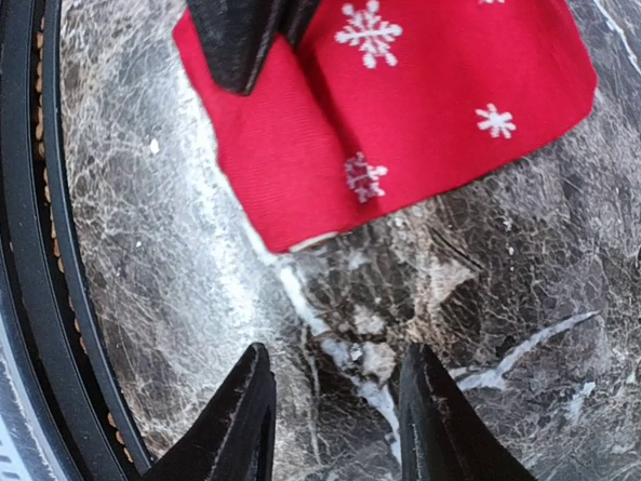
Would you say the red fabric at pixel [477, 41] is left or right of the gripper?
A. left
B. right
B. right
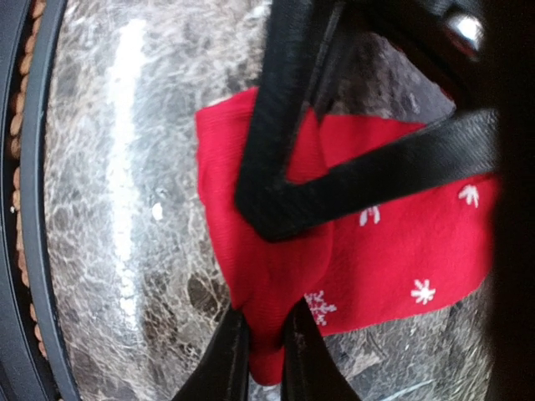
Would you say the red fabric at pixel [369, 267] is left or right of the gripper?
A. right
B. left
A. right
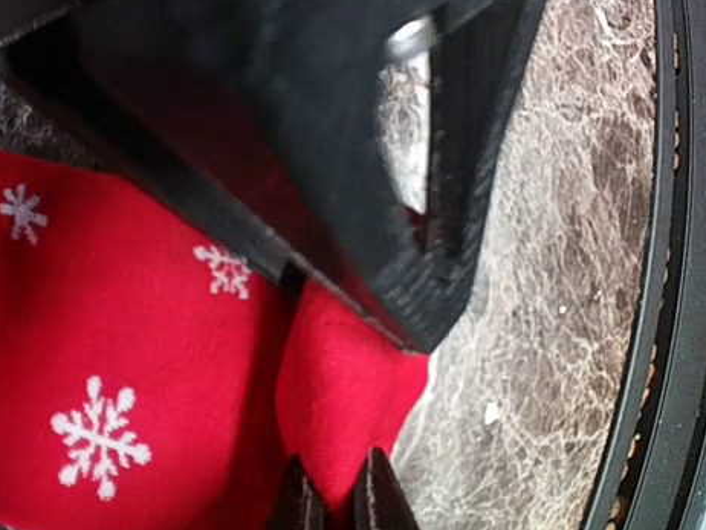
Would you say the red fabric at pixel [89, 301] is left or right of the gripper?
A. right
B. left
B. left
